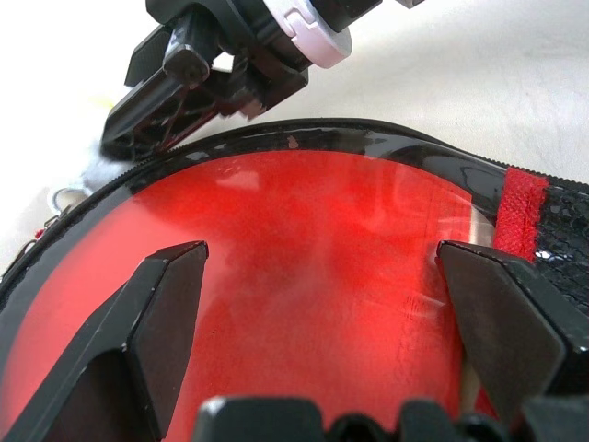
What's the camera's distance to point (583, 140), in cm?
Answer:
Estimated at 14.4 centimetres.
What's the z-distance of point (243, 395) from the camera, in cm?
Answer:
Looks like 9.3 centimetres.
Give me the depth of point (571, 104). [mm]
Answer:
Somewhere near 158 millimetres.
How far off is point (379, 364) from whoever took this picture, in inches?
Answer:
Close to 3.6 inches.
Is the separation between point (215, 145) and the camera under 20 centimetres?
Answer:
Yes.
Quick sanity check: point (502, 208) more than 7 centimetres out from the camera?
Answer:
Yes.
